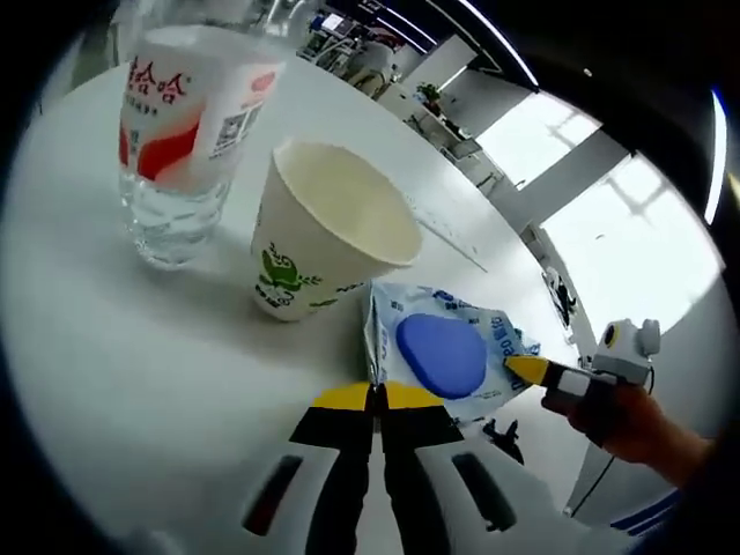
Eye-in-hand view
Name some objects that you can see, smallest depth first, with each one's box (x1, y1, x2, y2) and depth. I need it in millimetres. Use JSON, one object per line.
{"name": "white paper cup", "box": [252, 141, 422, 321], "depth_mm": 123}
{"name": "green potted plant", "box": [416, 83, 441, 116], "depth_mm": 2630}

